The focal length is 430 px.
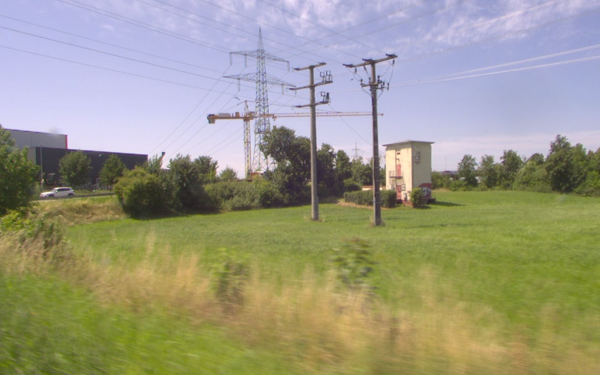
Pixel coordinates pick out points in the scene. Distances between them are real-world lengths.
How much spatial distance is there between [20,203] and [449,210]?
163 ft

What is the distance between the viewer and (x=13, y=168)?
43.9 meters

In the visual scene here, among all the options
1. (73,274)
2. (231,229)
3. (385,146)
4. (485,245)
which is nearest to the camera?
(73,274)

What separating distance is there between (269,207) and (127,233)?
44326 mm

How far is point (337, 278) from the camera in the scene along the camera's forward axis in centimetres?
1500

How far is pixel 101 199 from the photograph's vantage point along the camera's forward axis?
2290 inches

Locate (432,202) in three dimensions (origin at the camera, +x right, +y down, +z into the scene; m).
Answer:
(22.65, 2.40, 72.93)

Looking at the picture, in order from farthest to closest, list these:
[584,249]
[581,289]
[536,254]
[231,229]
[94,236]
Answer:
[231,229], [94,236], [584,249], [536,254], [581,289]

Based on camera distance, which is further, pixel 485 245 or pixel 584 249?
pixel 485 245

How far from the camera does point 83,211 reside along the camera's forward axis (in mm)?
53137

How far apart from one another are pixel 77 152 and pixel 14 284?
8401 centimetres

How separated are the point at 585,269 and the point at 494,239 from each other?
28.0 ft

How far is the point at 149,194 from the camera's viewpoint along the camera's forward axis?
5838 centimetres

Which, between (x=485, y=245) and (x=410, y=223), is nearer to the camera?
(x=485, y=245)

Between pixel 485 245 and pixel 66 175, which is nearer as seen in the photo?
pixel 485 245

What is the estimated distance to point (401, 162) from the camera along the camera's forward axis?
241 feet

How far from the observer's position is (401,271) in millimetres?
15491

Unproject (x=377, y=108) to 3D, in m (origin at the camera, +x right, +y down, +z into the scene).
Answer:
(6.62, -6.50, 36.90)

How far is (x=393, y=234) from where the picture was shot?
2868 cm

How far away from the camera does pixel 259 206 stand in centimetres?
7489

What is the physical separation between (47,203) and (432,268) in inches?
1872

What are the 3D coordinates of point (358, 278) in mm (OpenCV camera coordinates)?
(2023, 2998, 14760)

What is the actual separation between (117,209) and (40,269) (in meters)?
52.7
